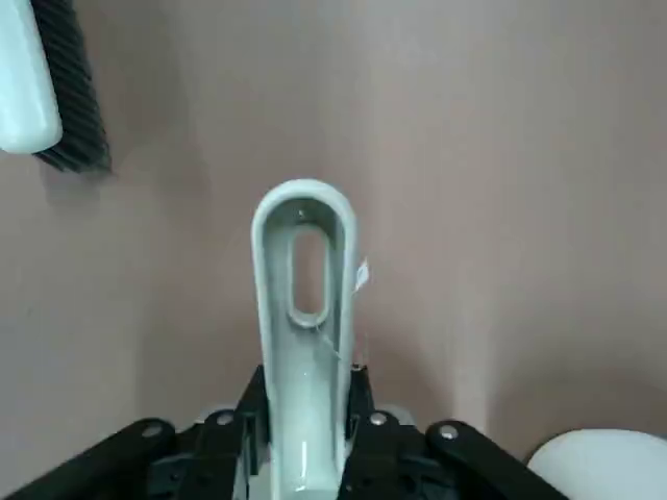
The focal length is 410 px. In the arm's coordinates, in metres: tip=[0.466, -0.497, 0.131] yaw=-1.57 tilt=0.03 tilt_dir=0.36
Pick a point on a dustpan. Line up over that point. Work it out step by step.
Dustpan: at (304, 396)
Where the gripper would land: (313, 386)
Gap right in the image ≈ -0.002 m
Gap up in the image ≈ 0.002 m
Image right, in the arm's axes = (cos(yaw), sin(yaw)) = (cos(-1.57), sin(-1.57)) = (0.001, -1.000)
Image up, in the arm's axes = (-sin(yaw), cos(yaw)) = (1.000, 0.001)
Move = gap right × image right + gap up × image up = -0.002 × (0.001, -1.000) + 0.002 × (1.000, 0.001) = (0.002, 0.002) m
New position = tip + move = (0.466, -0.497) + (0.002, 0.002) = (0.468, -0.495) m
Length of the move = √(0.002² + 0.002²) = 0.003 m
Lined up already (within 0.02 m)? 0.003 < 0.02, so yes
